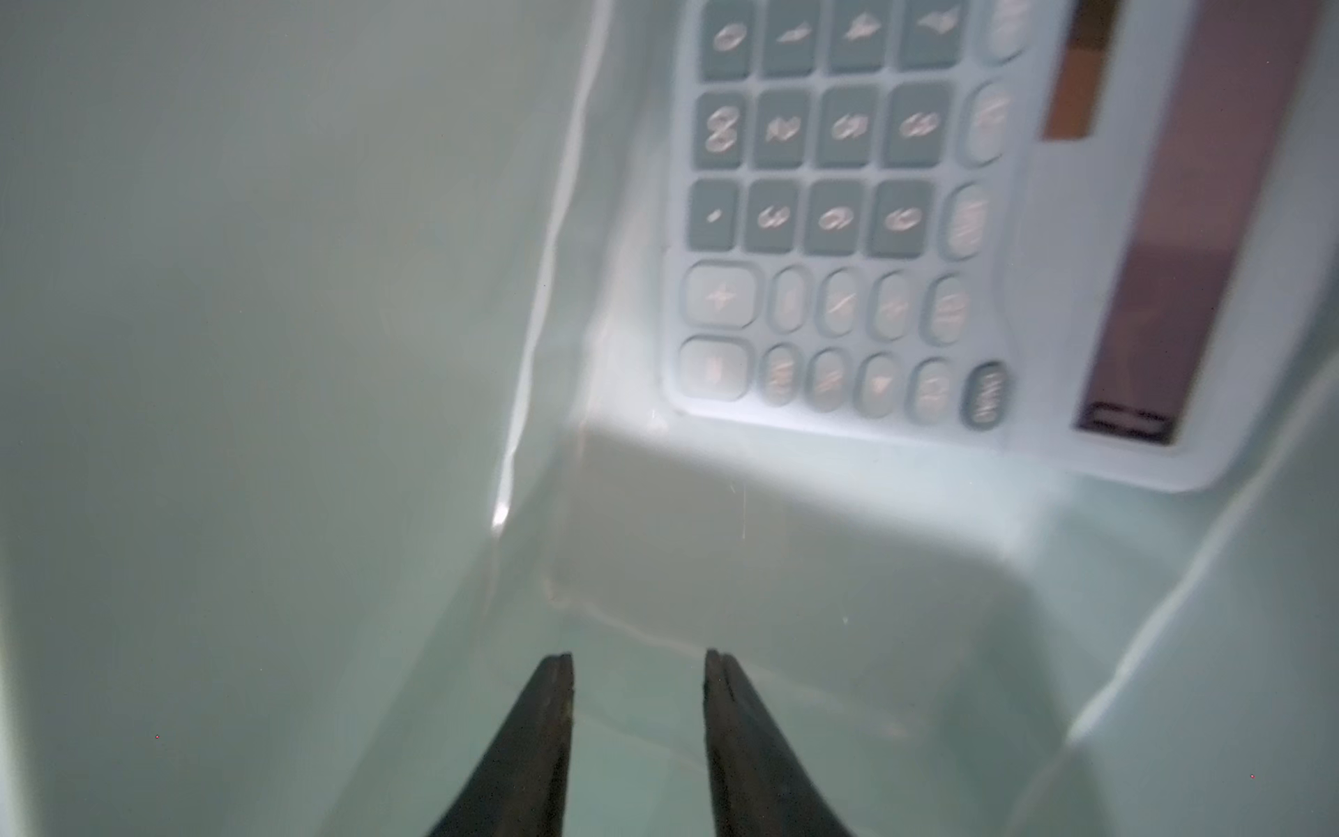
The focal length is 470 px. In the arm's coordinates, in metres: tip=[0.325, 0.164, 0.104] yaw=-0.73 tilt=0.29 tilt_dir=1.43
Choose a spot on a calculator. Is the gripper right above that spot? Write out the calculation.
Calculator: at (848, 286)
Going straight down, the gripper lands at: (684, 494)
Error right in the image ≈ 0.048 m
Error up in the image ≈ 0.074 m
Image right, in the arm's axes = (cos(yaw), sin(yaw)) = (cos(-0.73), sin(-0.73)) = (0.745, -0.667)
Image up, in the arm's axes = (-sin(yaw), cos(yaw)) = (0.667, 0.745)
Move = error right × image right + error up × image up = 0.048 × (0.745, -0.667) + 0.074 × (0.667, 0.745) = (0.085, 0.023) m
Target = tip + move = (0.325, 0.164) + (0.085, 0.023) = (0.410, 0.187) m
Distance to move = √(0.085² + 0.023²) = 0.088 m
Lined up (within 0.02 m)? 0.088 ≥ 0.02, so no
